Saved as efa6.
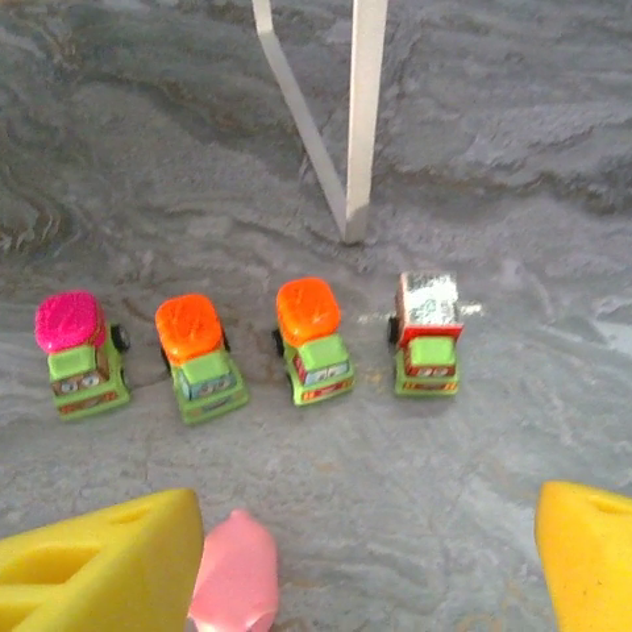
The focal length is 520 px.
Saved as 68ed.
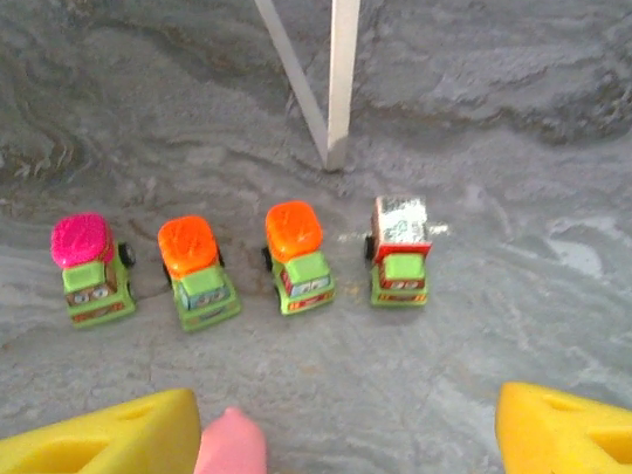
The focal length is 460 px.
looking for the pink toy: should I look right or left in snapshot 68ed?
left
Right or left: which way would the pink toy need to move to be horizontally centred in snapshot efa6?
right
